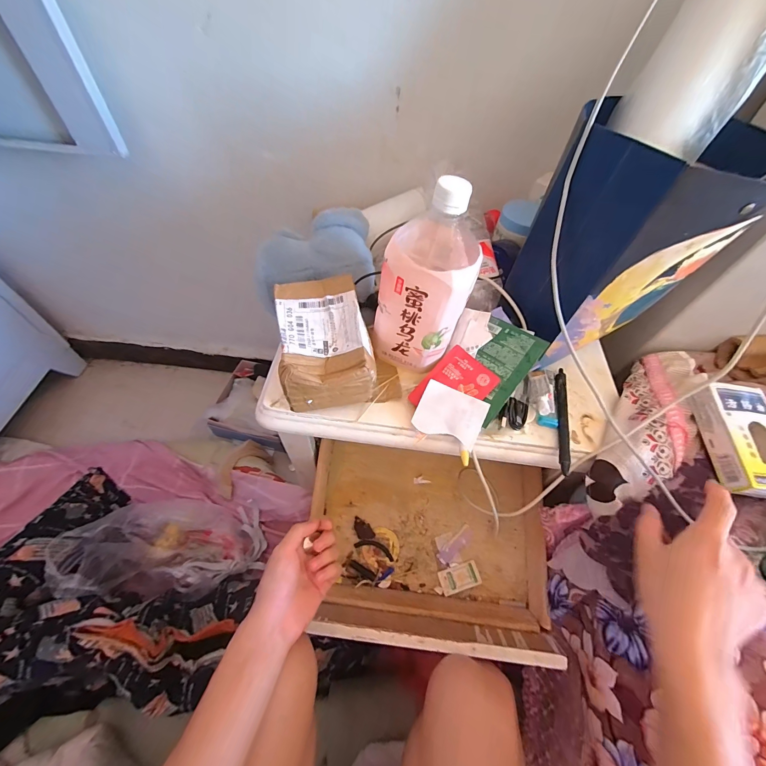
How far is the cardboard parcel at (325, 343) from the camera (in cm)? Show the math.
Edges: (325, 279), (325, 409)
Actual size parallel to the image plane: about 14.8 cm
Size in pixels = 409 - 279 = 130 px
Focal length: about 330 px
Depth = focal length * actual size / size in pixels = 330 * 14.8 / 130 = 37.6 cm
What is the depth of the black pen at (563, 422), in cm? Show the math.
Edges: (559, 369), (566, 476)
Actual size parallel to the image plane: about 12.7 cm
Size in pixels = sqrt((566 - 559)^2 + (476 - 369)^2) = 107 px
Depth = focal length * actual size / size in pixels = 330 * 12.7 / 107 = 39.2 cm
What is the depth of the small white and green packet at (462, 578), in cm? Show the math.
Edges: (439, 585), (478, 571)
Actual size parallel to the image plane: about 6.2 cm
Size in pixels = sqrt((478 - 439)^2 + (585 - 571)^2) = 41 px
Depth = focal length * actual size / size in pixels = 330 * 6.2 / 41 = 49.9 cm
